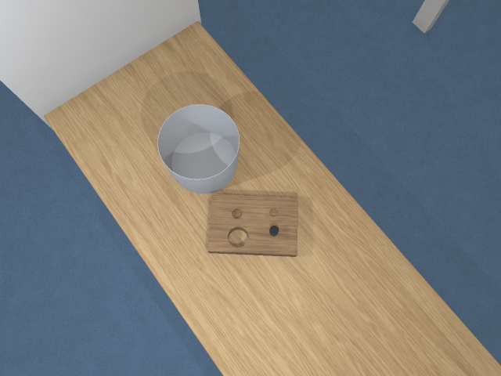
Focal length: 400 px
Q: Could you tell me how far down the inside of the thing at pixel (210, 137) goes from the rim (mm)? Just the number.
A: 133
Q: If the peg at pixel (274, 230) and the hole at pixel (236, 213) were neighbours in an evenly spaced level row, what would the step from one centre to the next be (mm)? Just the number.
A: 98
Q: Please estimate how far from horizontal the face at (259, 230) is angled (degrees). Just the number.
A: 0
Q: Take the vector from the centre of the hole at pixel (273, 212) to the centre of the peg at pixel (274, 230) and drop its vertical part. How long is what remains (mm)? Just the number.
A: 47
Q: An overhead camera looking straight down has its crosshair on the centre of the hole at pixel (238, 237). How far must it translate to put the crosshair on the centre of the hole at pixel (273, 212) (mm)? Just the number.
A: 104
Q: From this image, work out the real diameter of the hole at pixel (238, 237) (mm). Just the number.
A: 49
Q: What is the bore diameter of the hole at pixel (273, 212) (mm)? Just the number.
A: 20
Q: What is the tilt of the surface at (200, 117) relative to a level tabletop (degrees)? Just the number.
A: 87
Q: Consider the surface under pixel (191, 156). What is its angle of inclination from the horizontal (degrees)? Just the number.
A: 0
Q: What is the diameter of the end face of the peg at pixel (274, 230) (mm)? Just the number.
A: 22
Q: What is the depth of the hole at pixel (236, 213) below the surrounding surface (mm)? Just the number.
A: 11
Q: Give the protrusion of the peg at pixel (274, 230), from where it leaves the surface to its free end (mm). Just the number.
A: 23
